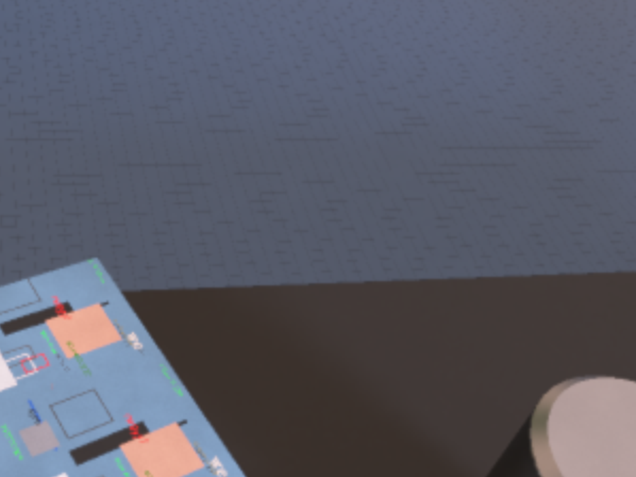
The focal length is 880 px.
What distance separates the spot at (73,320) from the camera in m? Leave out the unit. 0.38
What's the additional depth of the spot at (469,99) compared with the spot at (360,173) in m? Leave out the unit. 0.33
The spot at (294,130) and the spot at (252,290): which one is nearer to the camera? spot at (252,290)
Please tell me the depth of the spot at (145,350) as seen from the camera. Use m. Leave out the unit. 0.38
How far do you reckon the spot at (360,173) is from the spot at (294,130) in m? Leave out the unit. 0.19
Estimate, in the real 3D scene, the distance from the spot at (73,320) to the spot at (252,290). Use m. Leave out the unit. 0.11
Using depth, how far is the spot at (469,99) from the spot at (145,350) in m? Leave out the unit. 2.04
